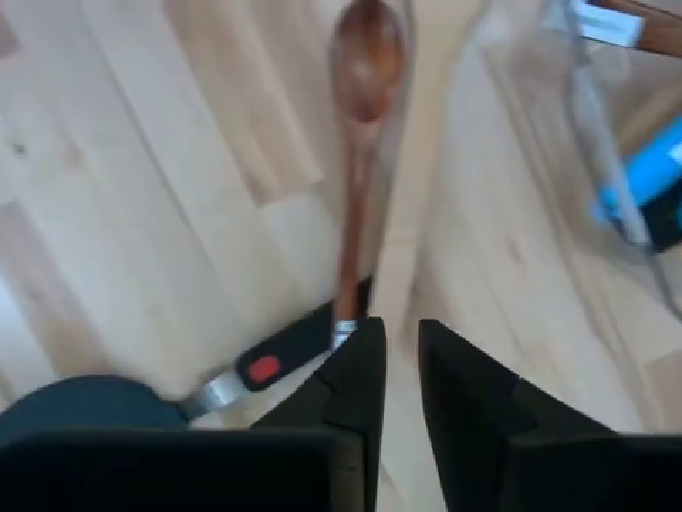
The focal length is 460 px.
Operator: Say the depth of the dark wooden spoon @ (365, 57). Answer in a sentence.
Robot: Measured from the camera, the dark wooden spoon @ (365, 57) is 24.9 centimetres away.
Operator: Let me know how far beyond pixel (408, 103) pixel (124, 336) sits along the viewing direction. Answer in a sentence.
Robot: Taking pixel (408, 103) as the reference, pixel (124, 336) is farther away by 4.3 centimetres.
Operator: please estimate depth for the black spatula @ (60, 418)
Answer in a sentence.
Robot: Seen from the camera, the black spatula @ (60, 418) lies at a depth of 28.5 centimetres.
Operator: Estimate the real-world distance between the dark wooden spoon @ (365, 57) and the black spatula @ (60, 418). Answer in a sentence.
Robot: In the real scene, the dark wooden spoon @ (365, 57) and the black spatula @ (60, 418) are separated by 27.8 centimetres, point to point.
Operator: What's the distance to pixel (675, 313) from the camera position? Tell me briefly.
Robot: Measured from the camera, pixel (675, 313) is 27.0 centimetres away.
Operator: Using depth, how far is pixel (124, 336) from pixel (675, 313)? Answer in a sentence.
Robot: The real-world distance between pixel (124, 336) and pixel (675, 313) is approximately 34.7 centimetres.
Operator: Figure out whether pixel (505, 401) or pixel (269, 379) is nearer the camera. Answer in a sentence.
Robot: Looking at pixel (269, 379) and pixel (505, 401), what sits nearer the lens is pixel (505, 401).
